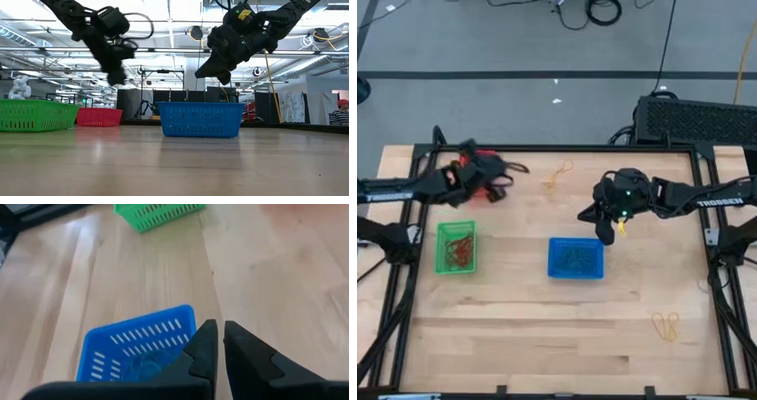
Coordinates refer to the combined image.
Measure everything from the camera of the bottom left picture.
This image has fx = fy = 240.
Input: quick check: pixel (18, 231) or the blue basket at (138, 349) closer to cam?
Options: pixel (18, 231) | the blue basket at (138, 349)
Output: the blue basket at (138, 349)
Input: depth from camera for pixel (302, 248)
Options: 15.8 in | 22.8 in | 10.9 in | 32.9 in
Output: 10.9 in
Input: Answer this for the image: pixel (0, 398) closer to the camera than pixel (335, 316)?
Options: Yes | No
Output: No
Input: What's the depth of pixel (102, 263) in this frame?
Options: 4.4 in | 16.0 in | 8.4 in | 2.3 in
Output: 16.0 in
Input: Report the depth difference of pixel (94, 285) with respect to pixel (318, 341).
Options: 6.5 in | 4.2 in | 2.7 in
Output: 6.5 in
